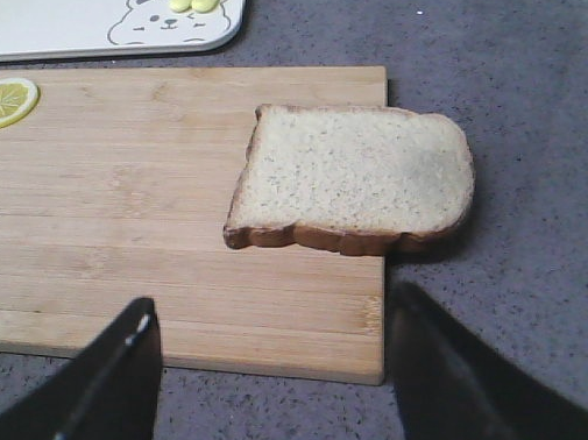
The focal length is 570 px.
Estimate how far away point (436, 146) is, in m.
0.345
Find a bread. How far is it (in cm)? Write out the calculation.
Pixel: (353, 181)
Opposite edges: (239, 178), (473, 183)
Span in pixels = √((473 − 239)² + (183 − 178)²) = 234 px
True span ≈ 13.5 cm
Depth = focal length × true span ÷ span in pixels = 570 × 13.5 ÷ 234 = 32.9 cm
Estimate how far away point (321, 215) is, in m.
0.322
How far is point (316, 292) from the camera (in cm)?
30.9
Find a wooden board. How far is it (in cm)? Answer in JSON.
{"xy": [78, 210], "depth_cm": 37.1}
